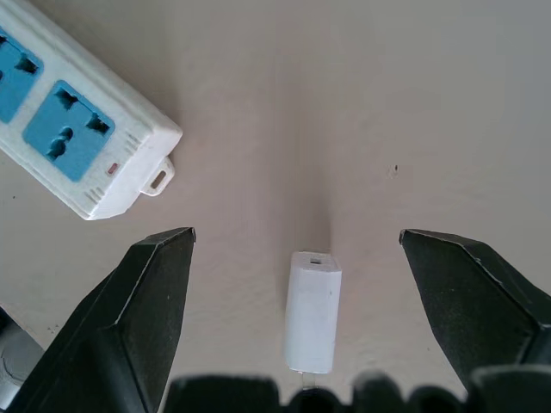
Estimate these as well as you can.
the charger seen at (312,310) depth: 14.3 centimeters.
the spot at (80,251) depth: 19.2 centimeters.
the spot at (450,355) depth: 8.0 centimeters.
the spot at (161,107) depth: 18.2 centimeters.
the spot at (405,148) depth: 17.8 centimeters.
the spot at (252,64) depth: 17.8 centimeters.
